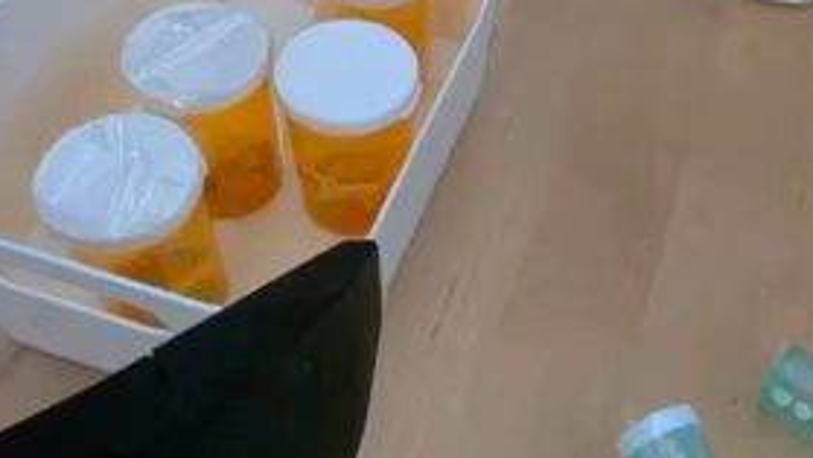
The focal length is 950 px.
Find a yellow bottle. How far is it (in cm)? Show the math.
Location: (193, 59)
Edge pixels: (167, 9), (278, 183)
Size in the image = sqrt((278 - 167)^2 + (183 - 9)^2) = 206 px
Actual size ≈ 7.1 cm
Distance from the camera = focal length * actual size / size in the image = 950 * 7.1 / 206 = 32.7 cm
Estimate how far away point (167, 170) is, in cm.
27.1
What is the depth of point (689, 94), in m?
0.411
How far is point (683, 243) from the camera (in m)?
0.360
